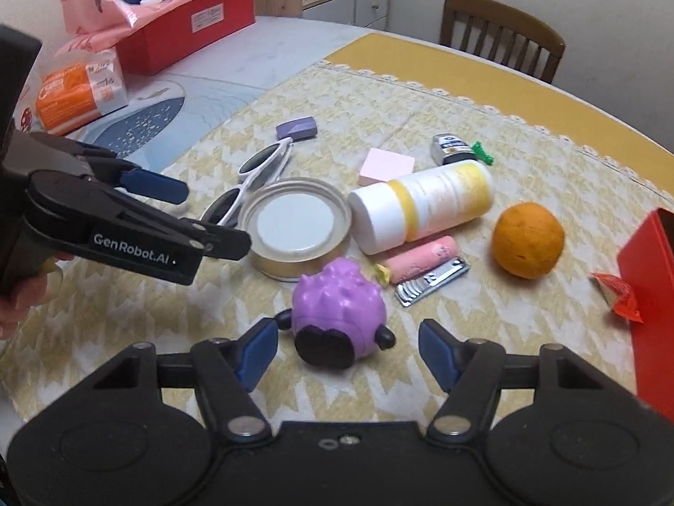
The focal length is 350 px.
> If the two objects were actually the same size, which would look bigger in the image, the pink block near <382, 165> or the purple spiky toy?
the purple spiky toy
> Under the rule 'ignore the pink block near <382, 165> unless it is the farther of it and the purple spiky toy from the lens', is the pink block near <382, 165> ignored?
no
